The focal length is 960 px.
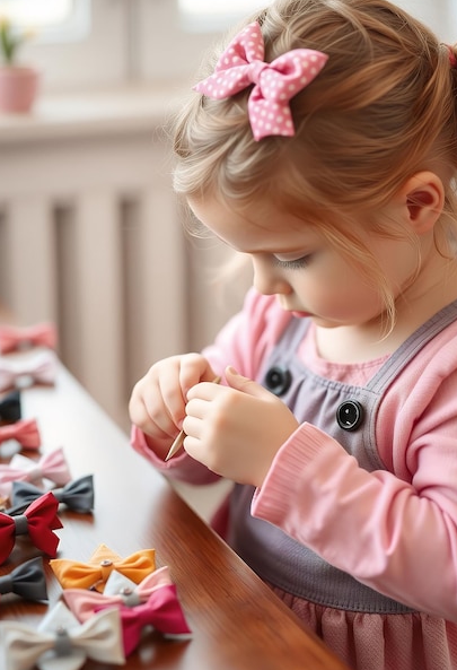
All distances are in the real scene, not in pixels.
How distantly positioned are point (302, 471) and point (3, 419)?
43 cm

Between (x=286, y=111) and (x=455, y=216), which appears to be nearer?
(x=286, y=111)

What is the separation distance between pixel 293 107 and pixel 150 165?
1074 mm

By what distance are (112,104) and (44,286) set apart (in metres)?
0.36

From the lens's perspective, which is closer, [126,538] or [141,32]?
[126,538]

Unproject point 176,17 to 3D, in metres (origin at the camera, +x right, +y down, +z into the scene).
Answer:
(-0.11, -0.65, 1.95)

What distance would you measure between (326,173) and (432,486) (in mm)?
264

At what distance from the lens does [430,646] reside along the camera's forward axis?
86 centimetres

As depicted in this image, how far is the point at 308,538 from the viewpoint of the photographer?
74 centimetres

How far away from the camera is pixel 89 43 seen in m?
1.92

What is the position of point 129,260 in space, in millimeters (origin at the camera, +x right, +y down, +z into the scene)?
(-196, -147, 1886)

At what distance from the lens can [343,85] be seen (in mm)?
745

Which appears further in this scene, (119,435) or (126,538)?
(119,435)

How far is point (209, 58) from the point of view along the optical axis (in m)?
0.89

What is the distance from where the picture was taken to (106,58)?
193cm

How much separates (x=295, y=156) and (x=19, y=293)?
111 centimetres

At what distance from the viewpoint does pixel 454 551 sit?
2.36 ft

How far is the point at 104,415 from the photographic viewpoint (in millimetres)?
1042

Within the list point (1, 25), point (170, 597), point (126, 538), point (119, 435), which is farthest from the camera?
point (1, 25)

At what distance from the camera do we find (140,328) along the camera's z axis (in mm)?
1882

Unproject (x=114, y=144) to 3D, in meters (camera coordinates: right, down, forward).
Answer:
(-0.21, -0.35, 1.76)

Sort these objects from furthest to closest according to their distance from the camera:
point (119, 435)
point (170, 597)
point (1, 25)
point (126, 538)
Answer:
1. point (1, 25)
2. point (119, 435)
3. point (126, 538)
4. point (170, 597)

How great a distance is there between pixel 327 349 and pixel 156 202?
92 centimetres
